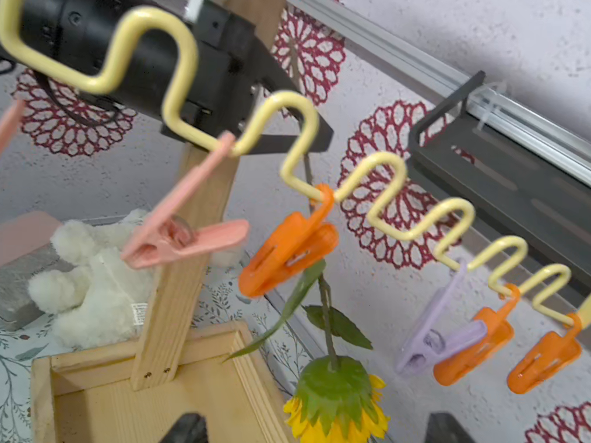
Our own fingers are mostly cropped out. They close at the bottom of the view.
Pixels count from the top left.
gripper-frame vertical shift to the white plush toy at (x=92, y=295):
19 cm down
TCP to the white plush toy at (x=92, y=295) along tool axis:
30 cm
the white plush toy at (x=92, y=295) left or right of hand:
left
